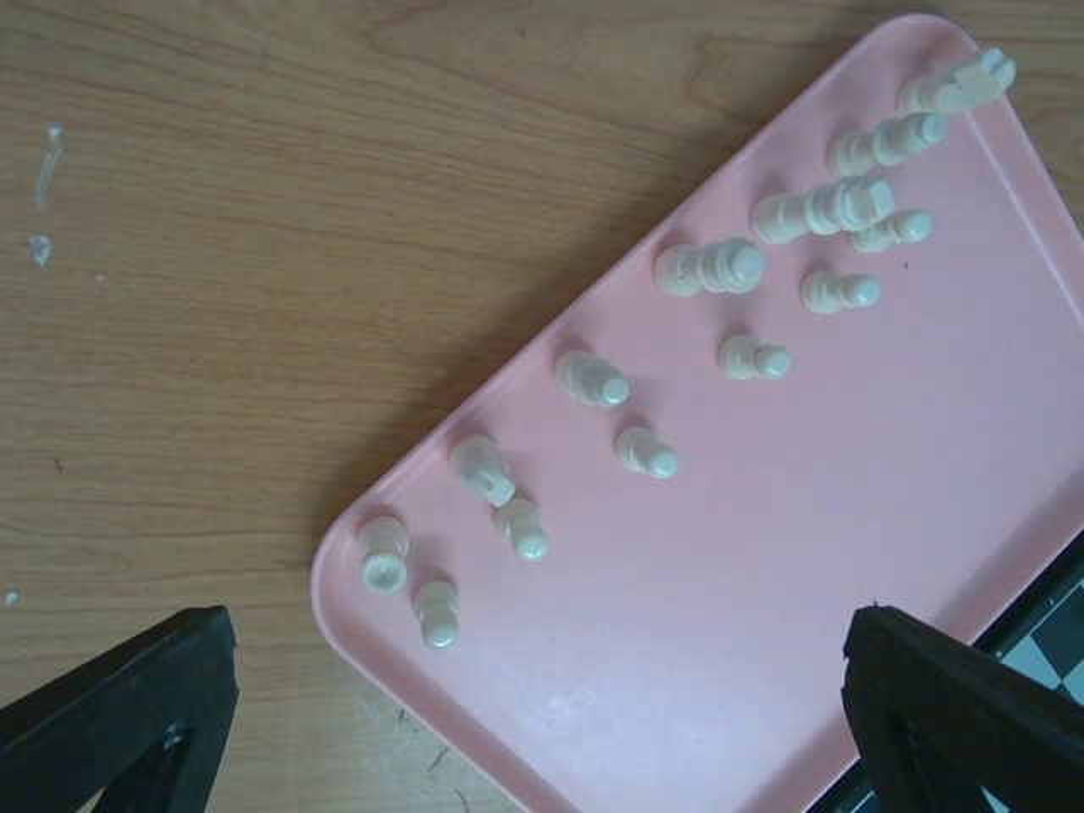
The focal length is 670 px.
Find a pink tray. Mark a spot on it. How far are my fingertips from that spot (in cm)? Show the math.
Where the fingertips would meet: pixel (540, 648), depth ~ 9.5 cm
Pink tray: pixel (652, 668), depth ~ 25.6 cm
Forward = object depth - fingertip depth = 25.6 - 9.5 = 16.1 cm
Right of the fingertips ~ 4.5 cm
Down from the fingertips ~ 6.6 cm
Total distance = sqrt(forward**2 + right**2 + down**2) = sqrt(16.1**2 + 4.5**2 + 6.6**2) = 18.0 cm
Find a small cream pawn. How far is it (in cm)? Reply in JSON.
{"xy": [747, 359], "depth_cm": 23.1}
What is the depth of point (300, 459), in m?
0.216
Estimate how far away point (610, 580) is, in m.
0.246
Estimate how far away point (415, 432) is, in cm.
22.4
